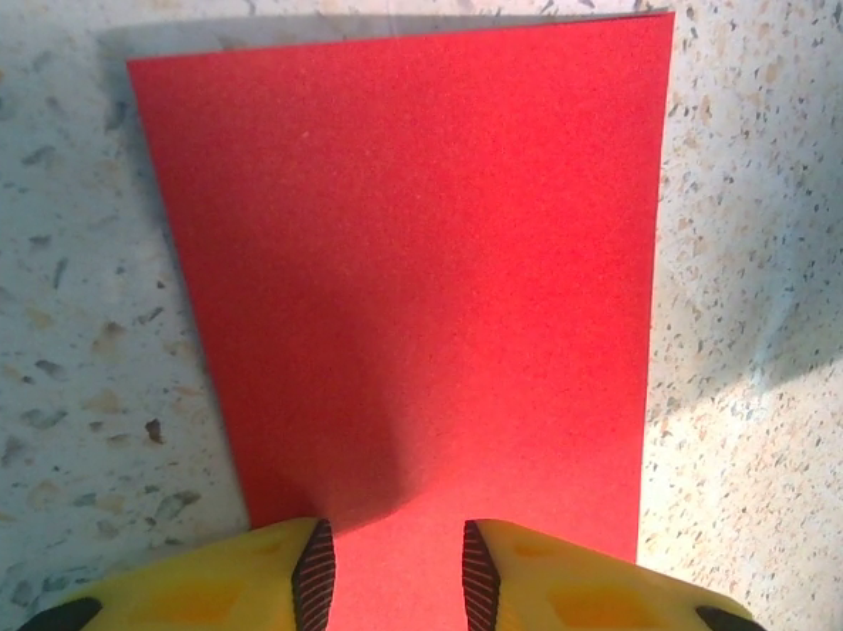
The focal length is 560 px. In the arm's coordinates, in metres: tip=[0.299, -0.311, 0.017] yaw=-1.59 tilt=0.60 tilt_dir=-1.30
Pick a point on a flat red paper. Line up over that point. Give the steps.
Flat red paper: pixel (417, 270)
Going straight down, the gripper lands at: (375, 522)
Error right in the picture ≈ 0.007 m
Error up in the picture ≈ 0.045 m
Picture right, in the arm's axes = (cos(yaw), sin(yaw)) = (cos(-1.59), sin(-1.59)) = (-0.019, -1.000)
Picture up, in the arm's axes = (-sin(yaw), cos(yaw)) = (1.000, -0.019)
Move = error right × picture right + error up × picture up = 0.007 × (-0.019, -1.000) + 0.045 × (1.000, -0.019) = (0.045, -0.008) m
New position = tip + move = (0.299, -0.311) + (0.045, -0.008) = (0.344, -0.319) m
Distance to move = √(0.045² + (-0.008)²) = 0.046 m
Lined up already (within 0.02 m)? 0.046 ≥ 0.02, so no
